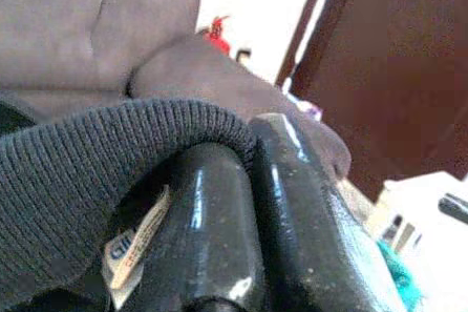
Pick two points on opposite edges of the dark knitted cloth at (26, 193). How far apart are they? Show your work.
Real size ≈ 3.1 cm
Endpoints: (4, 136), (62, 285)
Size in the image = √((62 − 4)² + (285 − 136)²) = 160 px
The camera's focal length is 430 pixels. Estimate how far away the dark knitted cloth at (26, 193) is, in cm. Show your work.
Depth = focal length × real size / size in the image = 430 × 3.1 / 160 = 8.3 cm
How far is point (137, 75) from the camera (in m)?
1.00
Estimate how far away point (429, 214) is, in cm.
109.7
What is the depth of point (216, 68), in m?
0.94
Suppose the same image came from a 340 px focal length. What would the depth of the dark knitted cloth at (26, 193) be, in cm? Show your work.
Depth = focal length × real size / size in the image = 340 × 3.1 / 160 = 6.6 cm
